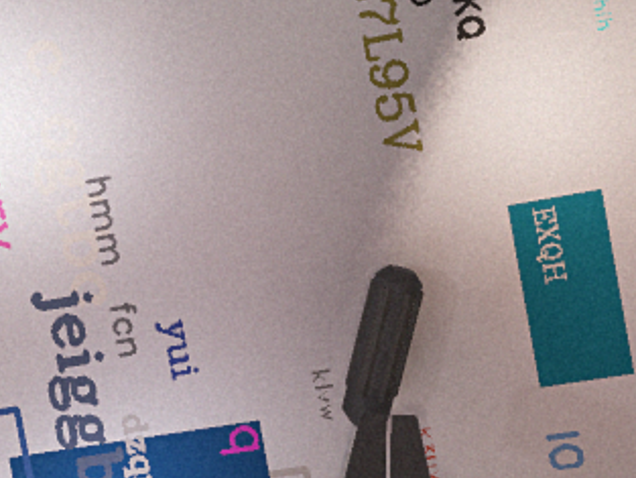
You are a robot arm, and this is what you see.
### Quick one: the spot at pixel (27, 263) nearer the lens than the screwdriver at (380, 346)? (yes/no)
No

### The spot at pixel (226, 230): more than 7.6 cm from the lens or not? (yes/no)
Yes

